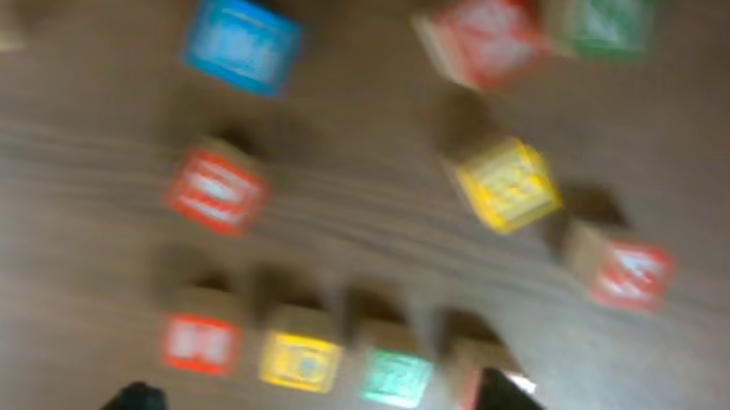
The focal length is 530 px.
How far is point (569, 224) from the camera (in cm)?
27.2
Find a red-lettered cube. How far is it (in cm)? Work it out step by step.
Location: (621, 268)
Edges: (609, 306), (625, 228)
Size in the image = √((625 - 609)² + (306 - 228)²) = 80 px
Real size ≈ 3.9 cm
Distance = focal length · real size / size in the image = 530 · 3.9 / 80 = 25.8 cm
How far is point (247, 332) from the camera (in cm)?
29.1
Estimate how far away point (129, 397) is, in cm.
8.3
